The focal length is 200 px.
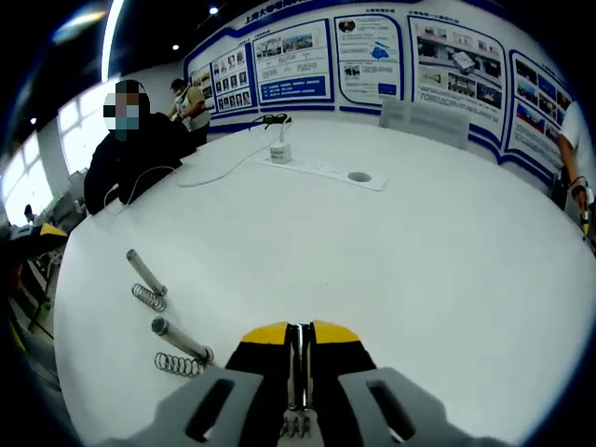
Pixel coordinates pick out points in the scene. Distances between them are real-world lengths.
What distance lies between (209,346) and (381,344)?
13.0cm

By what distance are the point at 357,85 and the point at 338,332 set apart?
2.180 meters

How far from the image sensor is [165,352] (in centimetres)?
11.1

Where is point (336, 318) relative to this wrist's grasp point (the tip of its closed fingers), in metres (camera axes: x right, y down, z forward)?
(0.023, 0.006, 0.012)

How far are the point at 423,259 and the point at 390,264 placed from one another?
0.040 m

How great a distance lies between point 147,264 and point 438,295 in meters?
0.326

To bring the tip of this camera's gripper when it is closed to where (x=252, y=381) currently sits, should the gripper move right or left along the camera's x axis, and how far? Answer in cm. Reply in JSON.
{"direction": "left", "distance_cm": 2.1}

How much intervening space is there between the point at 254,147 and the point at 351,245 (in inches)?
18.28

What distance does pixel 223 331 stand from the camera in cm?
13.3

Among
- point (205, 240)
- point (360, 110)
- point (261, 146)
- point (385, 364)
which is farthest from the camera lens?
point (360, 110)

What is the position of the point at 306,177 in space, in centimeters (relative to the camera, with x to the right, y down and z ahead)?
(0.9, -9.3, 33.3)

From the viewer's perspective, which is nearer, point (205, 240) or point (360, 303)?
point (360, 303)

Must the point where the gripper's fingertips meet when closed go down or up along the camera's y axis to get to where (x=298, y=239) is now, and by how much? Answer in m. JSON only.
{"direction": "up", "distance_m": 0.052}

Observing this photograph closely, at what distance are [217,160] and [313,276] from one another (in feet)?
1.484

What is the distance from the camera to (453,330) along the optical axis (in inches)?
4.33

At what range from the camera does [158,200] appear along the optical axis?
0.332 m

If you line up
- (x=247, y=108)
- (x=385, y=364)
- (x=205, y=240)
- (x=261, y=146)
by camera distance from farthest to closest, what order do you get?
(x=247, y=108) > (x=261, y=146) > (x=205, y=240) > (x=385, y=364)

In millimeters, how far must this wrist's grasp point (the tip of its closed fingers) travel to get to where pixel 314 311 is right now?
20

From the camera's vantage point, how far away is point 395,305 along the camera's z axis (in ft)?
0.458

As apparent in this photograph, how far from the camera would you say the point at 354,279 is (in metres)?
0.165

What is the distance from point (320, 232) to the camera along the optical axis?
0.713 ft

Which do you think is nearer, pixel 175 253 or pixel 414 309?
pixel 414 309

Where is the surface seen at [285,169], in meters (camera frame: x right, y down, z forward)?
(-0.031, -0.118, 0.368)

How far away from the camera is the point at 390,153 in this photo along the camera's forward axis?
1.433 ft

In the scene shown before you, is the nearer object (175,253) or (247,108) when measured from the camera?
(175,253)

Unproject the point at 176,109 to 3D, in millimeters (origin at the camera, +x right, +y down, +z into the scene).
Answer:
(-1505, -1460, 1663)

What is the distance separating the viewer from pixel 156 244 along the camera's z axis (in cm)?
22.1
